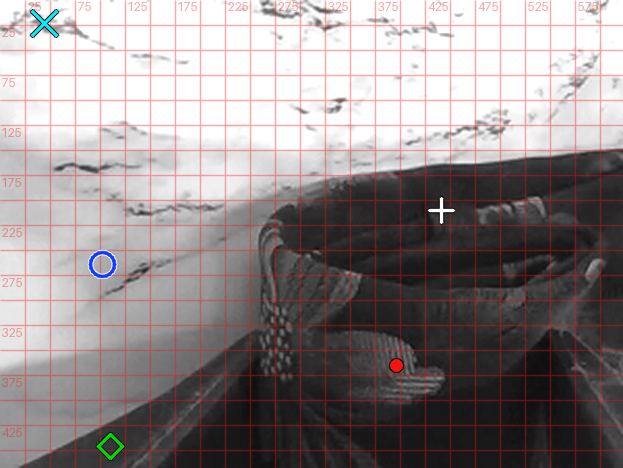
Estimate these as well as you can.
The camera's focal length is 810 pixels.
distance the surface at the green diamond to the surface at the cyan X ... 0.07 metres
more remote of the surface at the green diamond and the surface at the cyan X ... the surface at the cyan X
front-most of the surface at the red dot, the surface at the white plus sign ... the surface at the red dot
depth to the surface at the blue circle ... 0.14 metres
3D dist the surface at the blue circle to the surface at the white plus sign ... 0.07 metres
